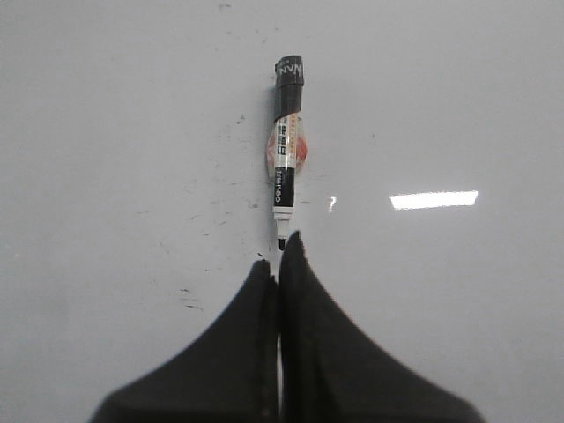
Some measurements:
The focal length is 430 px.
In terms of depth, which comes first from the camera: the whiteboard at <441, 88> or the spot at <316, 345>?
The spot at <316, 345> sits closer.
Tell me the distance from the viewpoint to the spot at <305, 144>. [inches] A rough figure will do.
It's 13 inches away.
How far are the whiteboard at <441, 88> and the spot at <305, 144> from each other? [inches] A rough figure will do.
Best guess: 4 inches.
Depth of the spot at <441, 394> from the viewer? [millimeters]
Somewhere near 62 millimeters.
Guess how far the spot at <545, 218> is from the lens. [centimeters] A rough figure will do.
Roughly 32 centimeters from the viewpoint.
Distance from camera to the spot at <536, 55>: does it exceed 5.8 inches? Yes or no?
yes
